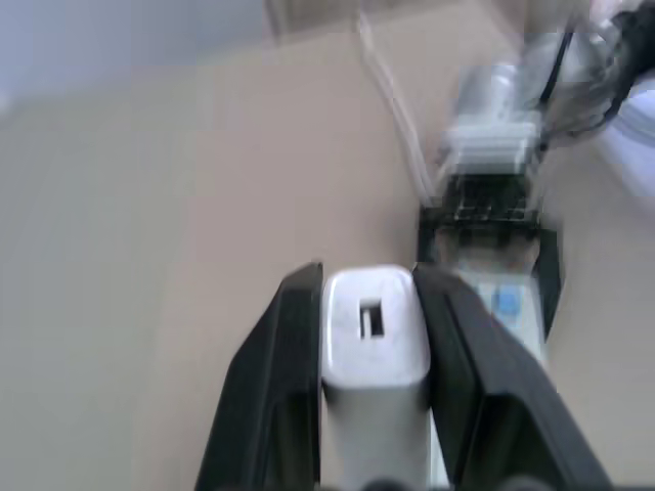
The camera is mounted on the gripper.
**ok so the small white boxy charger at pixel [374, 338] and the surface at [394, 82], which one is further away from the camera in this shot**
the surface at [394, 82]

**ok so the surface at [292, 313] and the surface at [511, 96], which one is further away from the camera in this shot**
the surface at [511, 96]

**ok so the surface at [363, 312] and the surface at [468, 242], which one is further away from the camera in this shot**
the surface at [468, 242]

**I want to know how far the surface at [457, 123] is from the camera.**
25.5 cm

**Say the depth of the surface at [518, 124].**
24.1 cm

